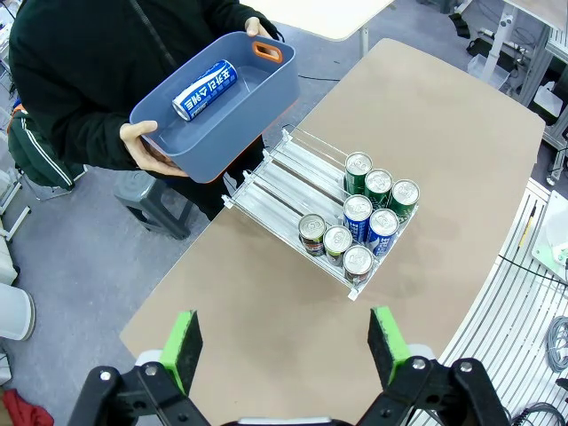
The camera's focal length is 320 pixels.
camera proximity the surface at 475,318 vs the surface at 90,184 = surface at 475,318
less depth (the surface at 260,395 vs the surface at 284,192) = surface at 260,395
the surface at 493,198 range from camera (centimeters) = 65.3
camera-nearest of the surface at 49,213 and the surface at 280,315 = surface at 280,315
measured distance the surface at 284,192 to the surface at 280,315 (centimeters) = 28.3
